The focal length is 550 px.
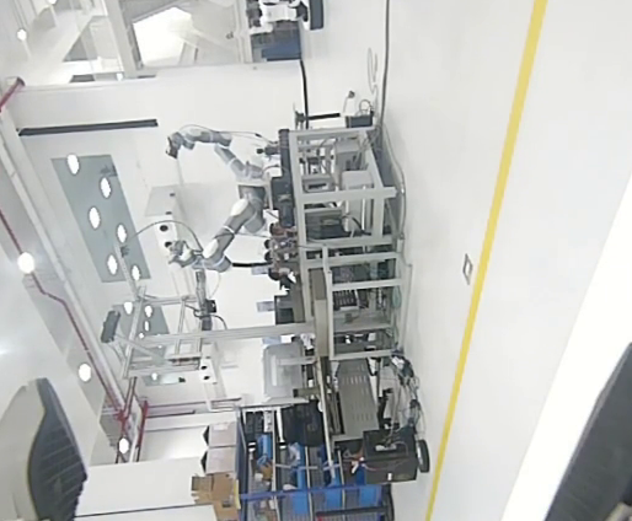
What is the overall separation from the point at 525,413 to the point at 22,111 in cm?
617.8

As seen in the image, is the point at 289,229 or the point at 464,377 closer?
the point at 464,377

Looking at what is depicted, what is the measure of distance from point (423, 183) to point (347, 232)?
1.02 m

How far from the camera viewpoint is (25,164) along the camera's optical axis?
606.4 cm

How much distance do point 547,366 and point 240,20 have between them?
5362 millimetres

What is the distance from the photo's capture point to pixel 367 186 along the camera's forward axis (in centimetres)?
431.2

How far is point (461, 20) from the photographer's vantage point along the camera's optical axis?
2.81m

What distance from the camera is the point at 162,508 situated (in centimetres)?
577.3

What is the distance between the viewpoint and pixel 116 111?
6.32 metres

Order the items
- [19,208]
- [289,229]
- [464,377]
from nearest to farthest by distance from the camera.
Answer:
[464,377]
[289,229]
[19,208]

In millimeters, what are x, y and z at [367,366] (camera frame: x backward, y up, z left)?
(-4821, -993, -457)

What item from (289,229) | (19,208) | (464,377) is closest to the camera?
(464,377)

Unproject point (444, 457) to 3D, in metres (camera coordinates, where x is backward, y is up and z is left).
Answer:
(-3.455, -1.328, -0.851)

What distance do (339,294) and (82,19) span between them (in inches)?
170.59

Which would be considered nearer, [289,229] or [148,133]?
[289,229]

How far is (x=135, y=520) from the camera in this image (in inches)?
224.32

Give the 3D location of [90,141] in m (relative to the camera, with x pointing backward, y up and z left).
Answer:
(-6.408, 1.248, 2.522)

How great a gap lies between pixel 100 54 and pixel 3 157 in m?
1.69

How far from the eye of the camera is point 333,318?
4616 mm

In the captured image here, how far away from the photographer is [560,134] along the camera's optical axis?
6.294 ft

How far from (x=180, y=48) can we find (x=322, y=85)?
5.315 ft

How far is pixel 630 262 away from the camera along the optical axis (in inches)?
14.52
